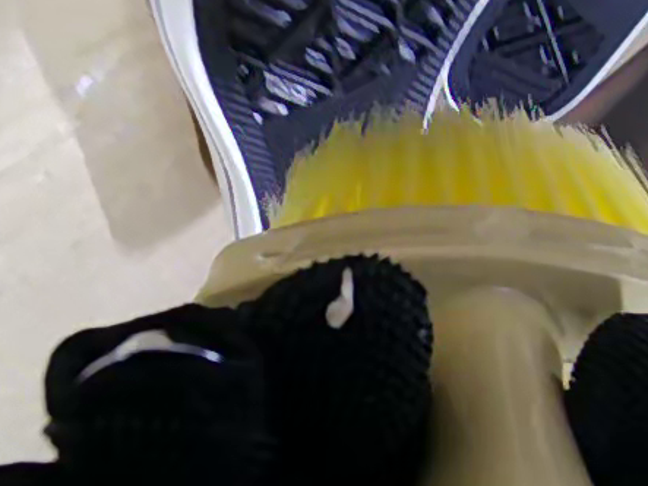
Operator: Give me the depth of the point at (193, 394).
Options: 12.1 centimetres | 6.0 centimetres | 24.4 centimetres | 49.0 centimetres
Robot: 6.0 centimetres
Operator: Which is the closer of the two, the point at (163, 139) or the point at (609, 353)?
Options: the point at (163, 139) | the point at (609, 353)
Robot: the point at (609, 353)
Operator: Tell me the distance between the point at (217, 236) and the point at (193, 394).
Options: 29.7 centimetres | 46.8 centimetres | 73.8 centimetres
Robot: 29.7 centimetres
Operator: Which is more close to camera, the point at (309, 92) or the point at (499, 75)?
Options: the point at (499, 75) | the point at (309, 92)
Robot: the point at (309, 92)
